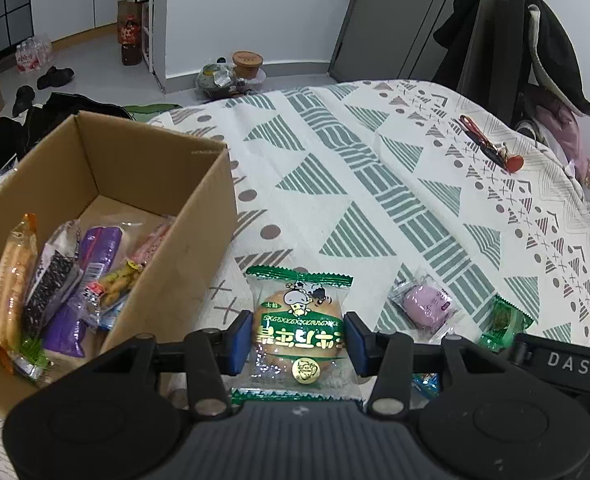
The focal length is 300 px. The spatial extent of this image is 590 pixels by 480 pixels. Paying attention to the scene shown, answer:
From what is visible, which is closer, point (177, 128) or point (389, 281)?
point (389, 281)

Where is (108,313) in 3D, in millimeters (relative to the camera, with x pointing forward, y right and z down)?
(161, -118, 46)

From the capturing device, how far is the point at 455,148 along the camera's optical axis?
0.433m

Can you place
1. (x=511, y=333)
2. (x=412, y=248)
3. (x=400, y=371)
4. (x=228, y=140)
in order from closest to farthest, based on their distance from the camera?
(x=400, y=371), (x=511, y=333), (x=412, y=248), (x=228, y=140)

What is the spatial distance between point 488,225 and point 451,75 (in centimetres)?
60.3

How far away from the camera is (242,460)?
4.4 cm

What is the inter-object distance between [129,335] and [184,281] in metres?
0.056

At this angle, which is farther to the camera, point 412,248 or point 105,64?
point 105,64

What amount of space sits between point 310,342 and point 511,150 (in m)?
0.612

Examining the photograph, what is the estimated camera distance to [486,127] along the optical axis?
50.9 centimetres

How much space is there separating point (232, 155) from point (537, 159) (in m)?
0.595

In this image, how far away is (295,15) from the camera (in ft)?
3.789

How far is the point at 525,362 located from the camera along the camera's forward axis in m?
0.105

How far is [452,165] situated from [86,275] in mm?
463

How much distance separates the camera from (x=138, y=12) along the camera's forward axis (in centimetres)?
107.6

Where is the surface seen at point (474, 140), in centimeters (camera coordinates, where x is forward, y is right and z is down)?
(47.2, 33.4, -18.7)

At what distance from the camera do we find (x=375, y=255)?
11.10 inches

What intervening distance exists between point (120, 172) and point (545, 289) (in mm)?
500

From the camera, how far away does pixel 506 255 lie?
0.314m

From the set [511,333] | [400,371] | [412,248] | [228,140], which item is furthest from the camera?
[228,140]

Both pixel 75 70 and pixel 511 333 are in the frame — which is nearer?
pixel 511 333

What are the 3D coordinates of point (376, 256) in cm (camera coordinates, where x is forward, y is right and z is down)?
(28.1, 7.8, 1.6)

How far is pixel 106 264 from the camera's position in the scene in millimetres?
183
